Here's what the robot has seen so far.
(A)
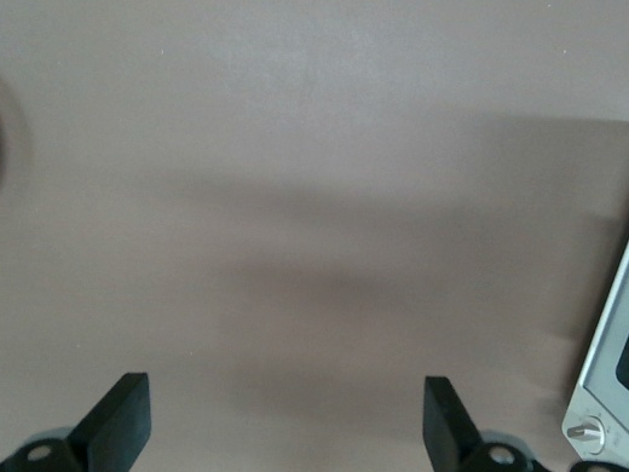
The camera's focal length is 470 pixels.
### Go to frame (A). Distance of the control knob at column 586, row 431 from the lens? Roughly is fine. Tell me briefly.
About 0.50 m from the camera.

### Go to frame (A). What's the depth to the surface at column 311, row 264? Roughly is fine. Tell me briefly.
Estimated at 0.53 m.

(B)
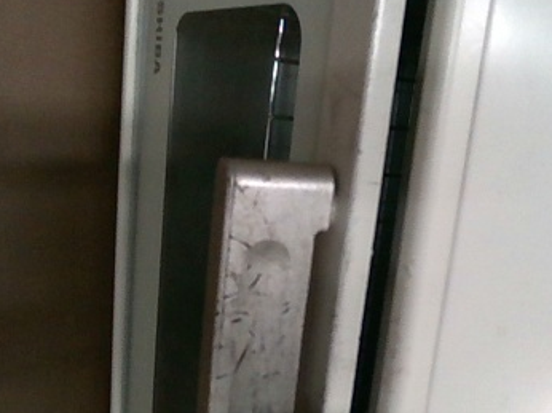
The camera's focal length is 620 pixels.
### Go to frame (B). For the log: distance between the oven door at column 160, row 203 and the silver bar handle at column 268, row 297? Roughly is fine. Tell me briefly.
About 0.12 m, straight-line.

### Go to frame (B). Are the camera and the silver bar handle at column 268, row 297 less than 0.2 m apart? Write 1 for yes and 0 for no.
1

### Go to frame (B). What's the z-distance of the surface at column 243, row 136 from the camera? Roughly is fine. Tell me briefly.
The surface at column 243, row 136 sits about 0.19 m away.

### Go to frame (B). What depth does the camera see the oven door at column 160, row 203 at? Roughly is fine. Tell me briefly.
About 0.25 m from the camera.

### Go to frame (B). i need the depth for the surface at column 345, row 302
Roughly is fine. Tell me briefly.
0.14 m, roughly.

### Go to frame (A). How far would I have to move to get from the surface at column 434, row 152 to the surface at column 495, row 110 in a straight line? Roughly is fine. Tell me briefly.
approx 0.08 m

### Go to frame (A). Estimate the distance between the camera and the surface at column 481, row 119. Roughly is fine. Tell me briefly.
Looks like 0.49 m.

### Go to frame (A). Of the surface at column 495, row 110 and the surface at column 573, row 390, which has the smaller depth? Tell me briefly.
The surface at column 495, row 110 is closer.

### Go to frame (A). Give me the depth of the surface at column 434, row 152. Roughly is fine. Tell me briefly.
0.50 m from the camera.

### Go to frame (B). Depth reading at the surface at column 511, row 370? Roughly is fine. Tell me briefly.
0.18 m.

